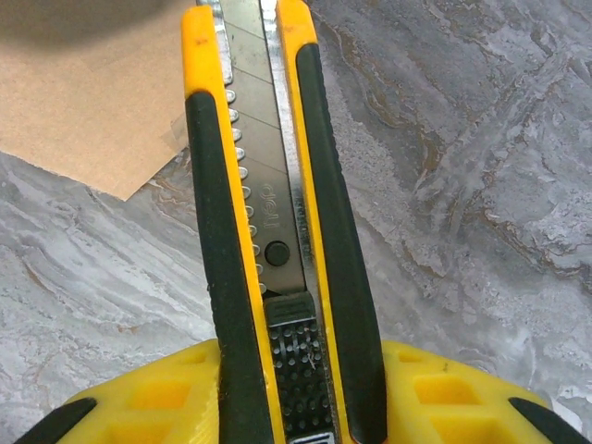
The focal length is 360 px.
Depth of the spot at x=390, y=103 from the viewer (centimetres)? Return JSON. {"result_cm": 26.6}
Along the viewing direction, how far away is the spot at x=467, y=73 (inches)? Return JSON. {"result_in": 11.1}
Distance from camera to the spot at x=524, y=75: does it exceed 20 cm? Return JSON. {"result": true}
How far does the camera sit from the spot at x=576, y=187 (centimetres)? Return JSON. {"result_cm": 28.8}
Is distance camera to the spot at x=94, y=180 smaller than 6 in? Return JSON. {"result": false}
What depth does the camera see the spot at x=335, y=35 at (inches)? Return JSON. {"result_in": 10.4}
